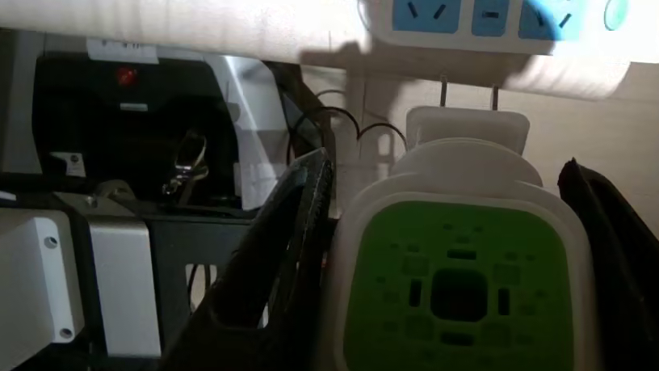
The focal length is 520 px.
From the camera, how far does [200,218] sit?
0.453m

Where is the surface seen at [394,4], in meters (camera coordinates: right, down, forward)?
(0.034, -0.093, 0.268)

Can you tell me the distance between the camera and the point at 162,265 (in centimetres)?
46.4

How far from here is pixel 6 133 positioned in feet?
3.035

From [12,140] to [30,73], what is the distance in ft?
0.377

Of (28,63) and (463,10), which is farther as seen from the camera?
(28,63)

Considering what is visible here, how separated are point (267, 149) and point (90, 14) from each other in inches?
24.22

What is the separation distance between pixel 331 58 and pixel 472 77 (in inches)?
3.31

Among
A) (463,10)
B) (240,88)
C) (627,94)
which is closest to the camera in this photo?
(463,10)

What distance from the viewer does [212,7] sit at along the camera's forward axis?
1.002ft

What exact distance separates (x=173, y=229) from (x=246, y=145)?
1.598 ft

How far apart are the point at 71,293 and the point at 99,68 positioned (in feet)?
1.744

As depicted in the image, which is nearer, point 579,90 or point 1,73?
point 579,90

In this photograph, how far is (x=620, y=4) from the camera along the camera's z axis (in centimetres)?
25.4

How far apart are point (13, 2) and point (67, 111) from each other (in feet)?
2.187

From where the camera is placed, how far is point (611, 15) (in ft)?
0.844

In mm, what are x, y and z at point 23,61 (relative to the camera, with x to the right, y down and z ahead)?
(-476, -195, 892)

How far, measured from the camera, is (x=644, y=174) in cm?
111.0

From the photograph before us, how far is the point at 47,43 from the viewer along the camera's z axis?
34.94 inches

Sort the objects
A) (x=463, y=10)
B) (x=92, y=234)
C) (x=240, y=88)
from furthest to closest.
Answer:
(x=240, y=88)
(x=92, y=234)
(x=463, y=10)

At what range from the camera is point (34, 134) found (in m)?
0.941

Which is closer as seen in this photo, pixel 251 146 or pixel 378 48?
pixel 378 48

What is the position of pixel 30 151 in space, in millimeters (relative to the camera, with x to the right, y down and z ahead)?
(-490, -55, 936)
